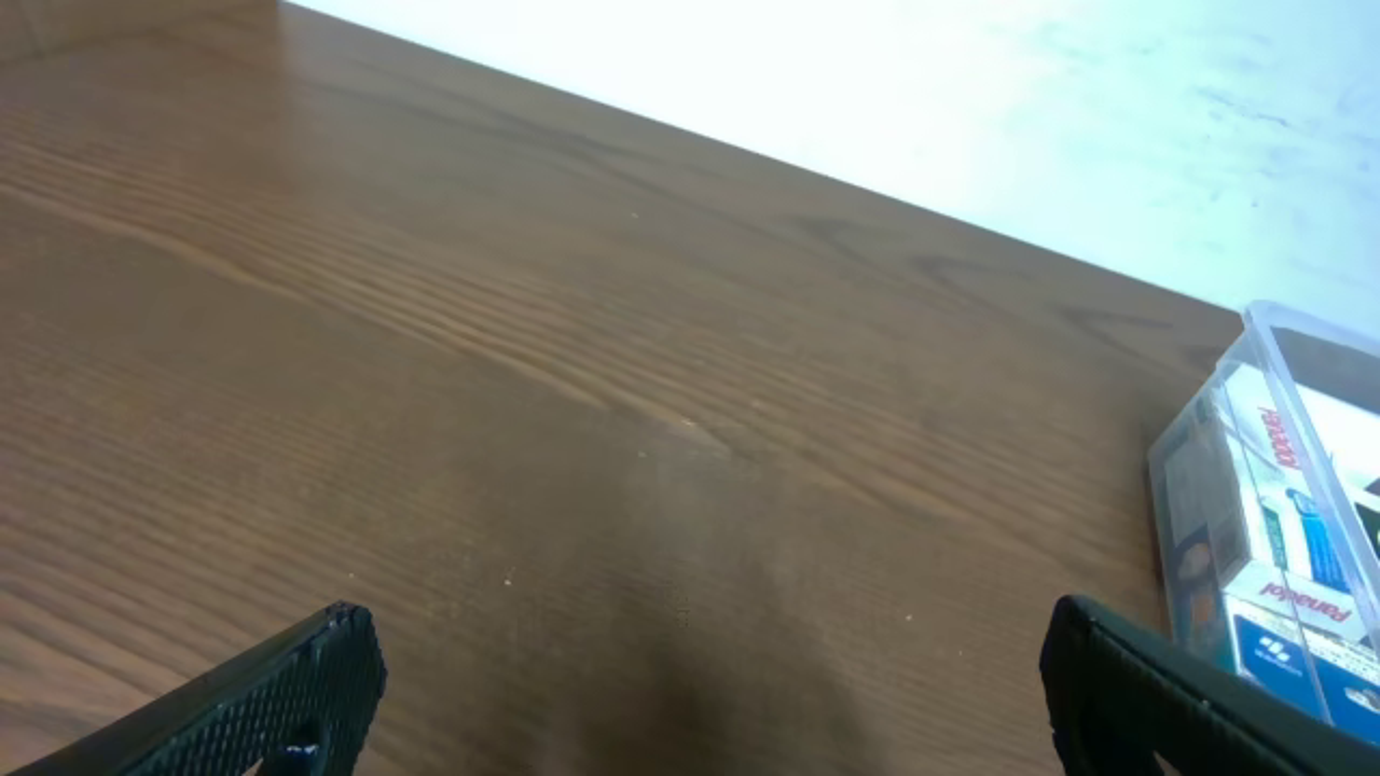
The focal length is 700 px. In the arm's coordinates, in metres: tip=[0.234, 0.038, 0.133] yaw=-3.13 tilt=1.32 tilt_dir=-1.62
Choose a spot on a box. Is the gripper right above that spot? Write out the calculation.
Box: at (1266, 451)
Where the gripper would land: below the image
Offset right in the image ≈ 0.287 m
Offset up in the image ≈ 0.173 m
Image right, in the arm's axes = (cos(yaw), sin(yaw)) = (cos(-3.13), sin(-3.13)) = (-1.000, -0.012)
Image up, in the arm's axes = (-sin(yaw), cos(yaw)) = (0.012, -1.000)
Move = offset right × image right + offset up × image up = 0.287 × (-1.000, -0.012) + 0.173 × (0.012, -1.000) = (-0.285, -0.176) m
New position = tip + move = (0.234, 0.038) + (-0.285, -0.176) = (-0.051, -0.138) m
Length of the move = √((-0.285)² + (-0.176)²) = 0.335 m
Lined up (within 0.02 m)? 0.335 ≥ 0.02, so no
